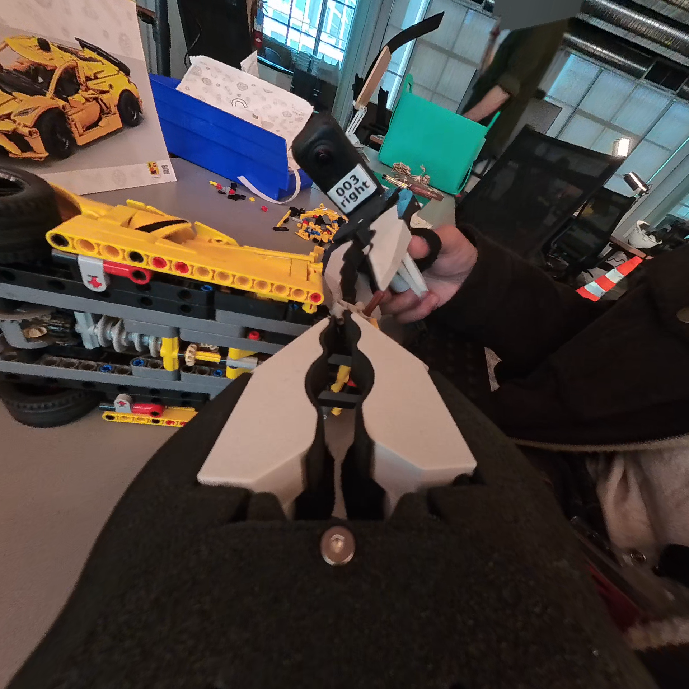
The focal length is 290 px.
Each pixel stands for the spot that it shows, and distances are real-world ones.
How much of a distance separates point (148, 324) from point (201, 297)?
0.030 meters

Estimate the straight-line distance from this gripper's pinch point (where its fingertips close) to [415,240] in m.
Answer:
0.116

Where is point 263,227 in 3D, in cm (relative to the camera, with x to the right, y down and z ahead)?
(-12.4, -17.9, 44.2)

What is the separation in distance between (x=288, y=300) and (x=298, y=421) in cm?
7.4

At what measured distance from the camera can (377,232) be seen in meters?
0.211

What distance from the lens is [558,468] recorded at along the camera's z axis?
0.330m

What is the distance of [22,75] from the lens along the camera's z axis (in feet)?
0.897

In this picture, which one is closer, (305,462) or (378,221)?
(305,462)

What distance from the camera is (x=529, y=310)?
34.2 centimetres

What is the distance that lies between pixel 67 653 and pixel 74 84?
495 millimetres

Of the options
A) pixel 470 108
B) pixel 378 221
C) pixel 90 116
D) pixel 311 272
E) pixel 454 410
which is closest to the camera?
pixel 454 410

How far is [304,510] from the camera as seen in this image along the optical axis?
0.175 m

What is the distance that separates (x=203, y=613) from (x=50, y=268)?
146 millimetres

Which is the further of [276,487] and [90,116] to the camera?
[90,116]

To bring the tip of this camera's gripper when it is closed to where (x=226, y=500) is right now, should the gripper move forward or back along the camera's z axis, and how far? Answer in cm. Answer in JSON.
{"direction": "back", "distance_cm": 9.3}

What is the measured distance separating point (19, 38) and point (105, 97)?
82 mm

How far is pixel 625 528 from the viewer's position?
259mm

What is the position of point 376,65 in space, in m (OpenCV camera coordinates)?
(0.132, -1.148, 1.191)

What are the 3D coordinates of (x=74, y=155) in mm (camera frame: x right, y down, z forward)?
(-309, -216, 330)

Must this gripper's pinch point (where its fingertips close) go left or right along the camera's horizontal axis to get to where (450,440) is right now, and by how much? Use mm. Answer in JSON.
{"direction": "right", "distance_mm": 27}

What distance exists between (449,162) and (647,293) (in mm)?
1216

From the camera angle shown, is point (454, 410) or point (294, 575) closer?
point (294, 575)

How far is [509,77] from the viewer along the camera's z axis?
1.651 meters

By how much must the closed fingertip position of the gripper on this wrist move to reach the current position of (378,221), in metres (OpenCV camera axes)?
(0.027, -0.082, 0.075)

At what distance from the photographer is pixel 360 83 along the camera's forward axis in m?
2.562

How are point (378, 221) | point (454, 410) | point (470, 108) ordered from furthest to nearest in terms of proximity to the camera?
1. point (470, 108)
2. point (378, 221)
3. point (454, 410)

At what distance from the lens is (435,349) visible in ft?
1.047
